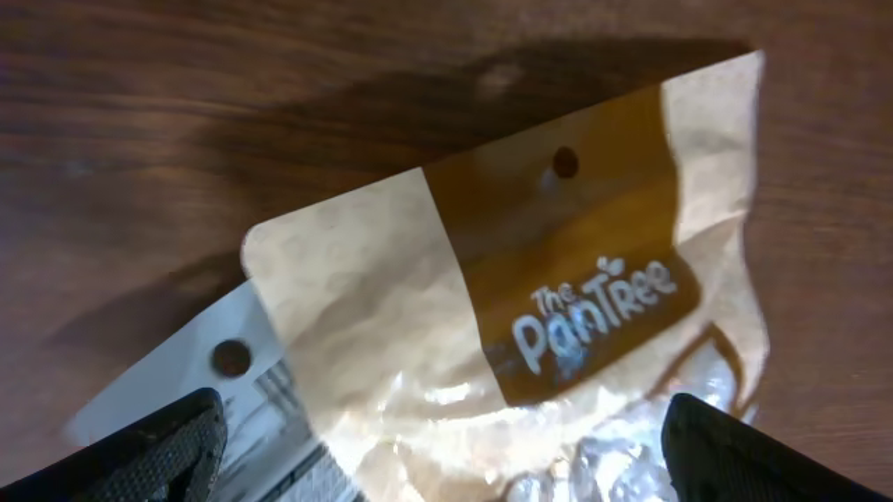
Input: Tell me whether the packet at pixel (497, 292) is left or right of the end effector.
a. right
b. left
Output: a. right
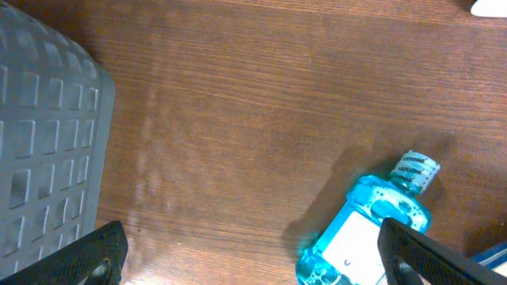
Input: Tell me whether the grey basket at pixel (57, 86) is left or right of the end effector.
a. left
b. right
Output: a. left
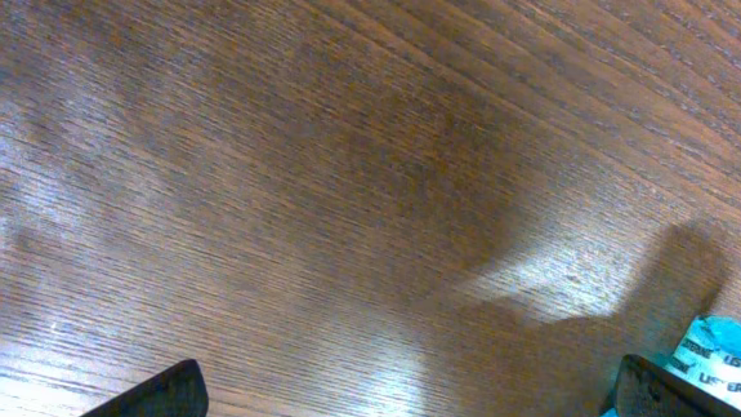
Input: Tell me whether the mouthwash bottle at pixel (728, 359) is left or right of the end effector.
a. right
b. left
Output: a. right
